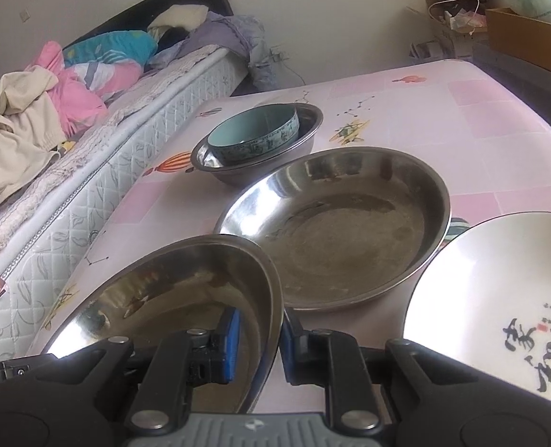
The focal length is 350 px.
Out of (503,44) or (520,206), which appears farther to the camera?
(503,44)

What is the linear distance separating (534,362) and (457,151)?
0.838ft

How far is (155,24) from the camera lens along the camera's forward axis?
1.667 meters

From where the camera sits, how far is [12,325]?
0.514m

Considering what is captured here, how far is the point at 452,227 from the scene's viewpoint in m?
0.269

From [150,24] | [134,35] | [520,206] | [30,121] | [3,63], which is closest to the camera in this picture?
[520,206]

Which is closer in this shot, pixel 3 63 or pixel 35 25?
pixel 35 25

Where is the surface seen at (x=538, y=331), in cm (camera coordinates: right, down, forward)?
(16.0, 6.3, 16.5)

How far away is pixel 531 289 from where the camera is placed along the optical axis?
18.8cm

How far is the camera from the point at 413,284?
24.0 centimetres

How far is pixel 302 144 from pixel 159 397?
1.136 feet

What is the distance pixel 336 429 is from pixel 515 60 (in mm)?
1025

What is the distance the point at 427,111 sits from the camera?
17.29 inches

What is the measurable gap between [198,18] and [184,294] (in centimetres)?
186.5

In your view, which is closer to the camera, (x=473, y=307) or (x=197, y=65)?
(x=473, y=307)

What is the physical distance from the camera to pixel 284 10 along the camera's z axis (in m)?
1.686

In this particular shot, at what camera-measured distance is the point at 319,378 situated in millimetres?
94

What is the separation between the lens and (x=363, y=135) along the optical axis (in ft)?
1.439

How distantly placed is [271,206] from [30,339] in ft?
1.858

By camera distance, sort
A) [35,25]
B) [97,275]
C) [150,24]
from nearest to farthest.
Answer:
1. [97,275]
2. [150,24]
3. [35,25]

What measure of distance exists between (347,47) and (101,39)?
4.258ft

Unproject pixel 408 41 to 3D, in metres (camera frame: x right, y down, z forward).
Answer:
(0.725, -0.980, 1.647)

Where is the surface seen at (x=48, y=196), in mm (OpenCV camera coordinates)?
(-472, -59, 635)
